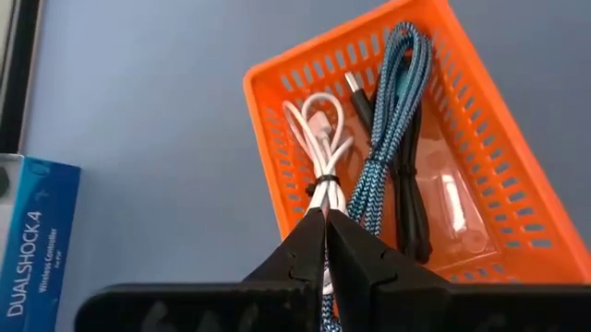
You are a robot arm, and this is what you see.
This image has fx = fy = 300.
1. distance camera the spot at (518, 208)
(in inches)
It's roughly 5.6 in from the lens.
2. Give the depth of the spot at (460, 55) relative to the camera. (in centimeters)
It's about 14.6 cm away.
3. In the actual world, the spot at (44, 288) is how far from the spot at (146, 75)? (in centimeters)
Roughly 20.9 cm.
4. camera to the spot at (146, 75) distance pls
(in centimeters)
That's 29.5 cm.
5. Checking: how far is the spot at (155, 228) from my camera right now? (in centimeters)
Approximately 25.6 cm.
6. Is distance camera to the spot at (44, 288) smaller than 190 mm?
No.
